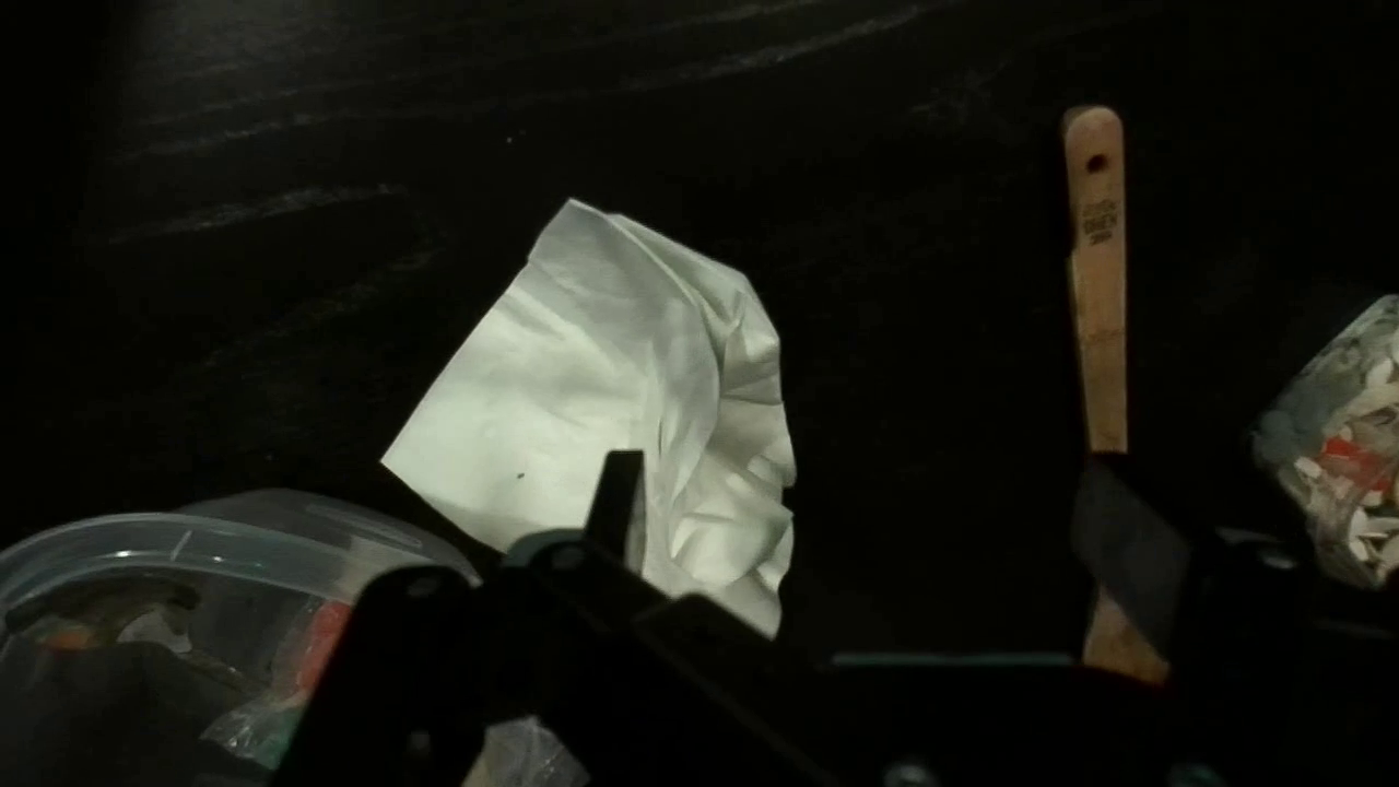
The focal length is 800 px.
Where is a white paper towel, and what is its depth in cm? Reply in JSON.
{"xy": [619, 353], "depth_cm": 27.8}
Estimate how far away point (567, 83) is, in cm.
25.8
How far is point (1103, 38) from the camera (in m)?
0.284
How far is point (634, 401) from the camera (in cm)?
28.7
